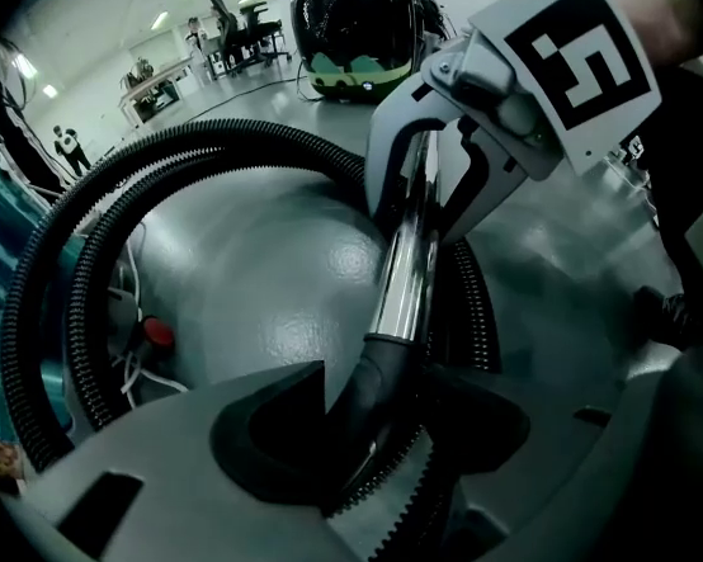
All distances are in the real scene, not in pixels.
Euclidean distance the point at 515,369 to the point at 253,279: 29 cm.
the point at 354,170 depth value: 17 cm.
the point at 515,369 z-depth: 14 cm.
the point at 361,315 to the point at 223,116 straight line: 85 cm.
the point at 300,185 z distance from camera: 26 cm.
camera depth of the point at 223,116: 49 cm.
